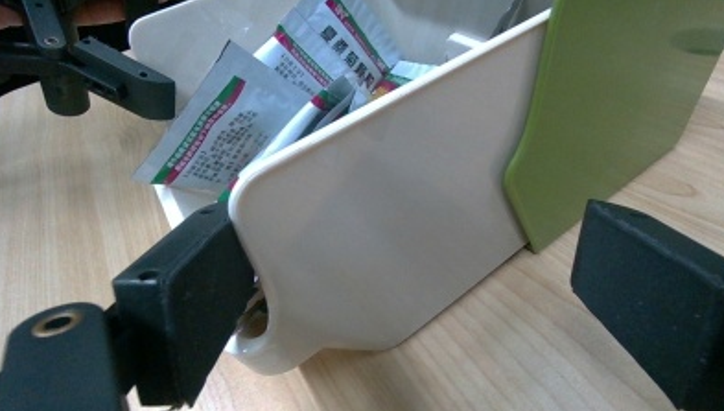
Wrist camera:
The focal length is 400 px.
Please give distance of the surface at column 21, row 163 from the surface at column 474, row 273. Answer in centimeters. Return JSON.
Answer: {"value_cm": 37.2}
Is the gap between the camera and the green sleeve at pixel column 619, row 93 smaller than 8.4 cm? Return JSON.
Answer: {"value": false}
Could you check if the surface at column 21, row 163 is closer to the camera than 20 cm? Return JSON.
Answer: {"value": false}
